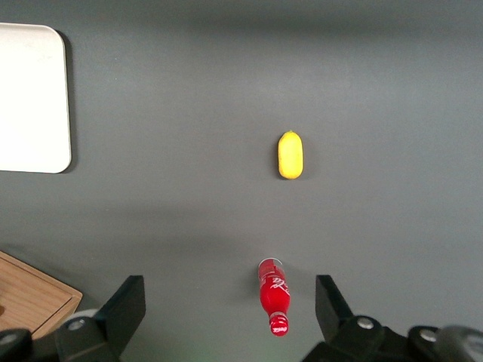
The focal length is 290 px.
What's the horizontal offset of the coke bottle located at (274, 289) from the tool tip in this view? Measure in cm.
5.8 cm to the right
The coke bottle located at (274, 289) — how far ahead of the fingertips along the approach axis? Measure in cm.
31.9 cm
